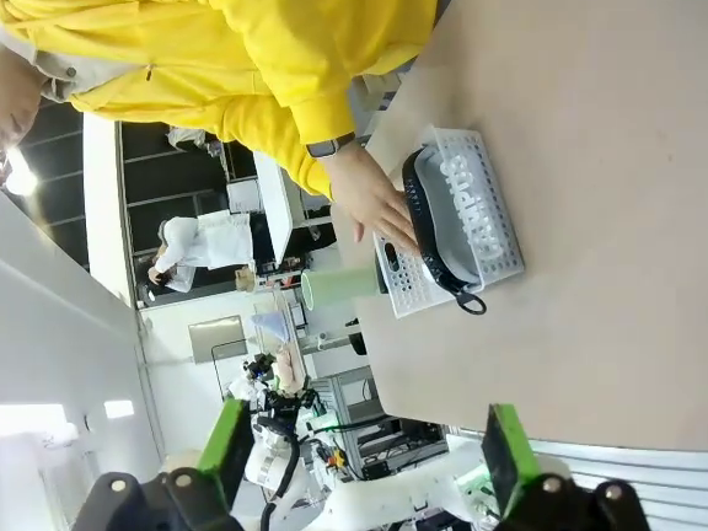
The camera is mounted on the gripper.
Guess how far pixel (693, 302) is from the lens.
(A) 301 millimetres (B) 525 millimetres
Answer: A
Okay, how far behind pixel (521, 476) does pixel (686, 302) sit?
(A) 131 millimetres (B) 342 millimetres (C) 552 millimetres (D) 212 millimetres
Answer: D
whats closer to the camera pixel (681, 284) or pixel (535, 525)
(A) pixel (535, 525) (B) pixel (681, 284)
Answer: A
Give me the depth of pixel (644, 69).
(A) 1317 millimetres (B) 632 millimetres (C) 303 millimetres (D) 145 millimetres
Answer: C
